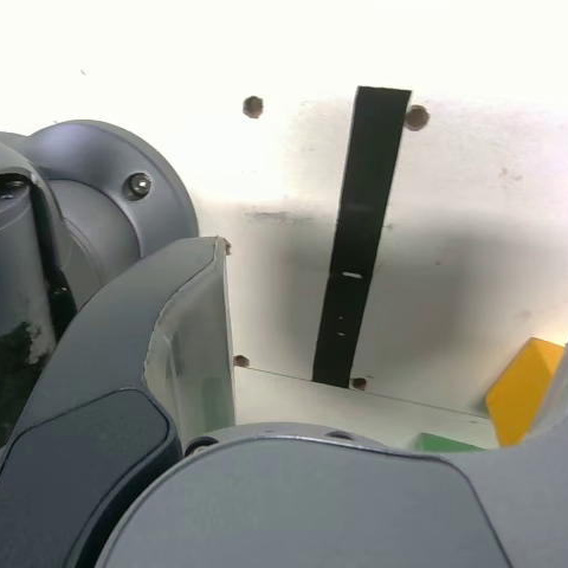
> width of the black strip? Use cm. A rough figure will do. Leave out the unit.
2
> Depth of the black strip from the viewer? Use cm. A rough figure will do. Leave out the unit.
18
